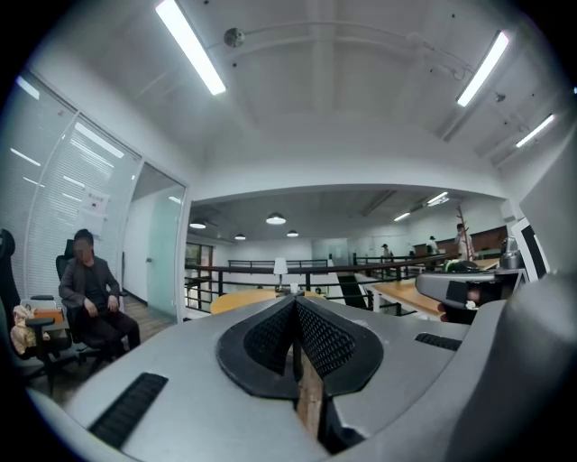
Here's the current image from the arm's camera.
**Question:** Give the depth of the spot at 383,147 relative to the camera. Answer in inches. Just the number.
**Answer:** 70.9

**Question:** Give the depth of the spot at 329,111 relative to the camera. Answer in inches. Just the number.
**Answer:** 80.4

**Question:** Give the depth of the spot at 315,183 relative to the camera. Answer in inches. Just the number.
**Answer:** 72.0

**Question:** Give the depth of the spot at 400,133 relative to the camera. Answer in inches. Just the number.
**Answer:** 70.7

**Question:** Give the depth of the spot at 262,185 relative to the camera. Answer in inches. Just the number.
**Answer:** 76.9

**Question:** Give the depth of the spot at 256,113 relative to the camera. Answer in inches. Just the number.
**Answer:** 78.8

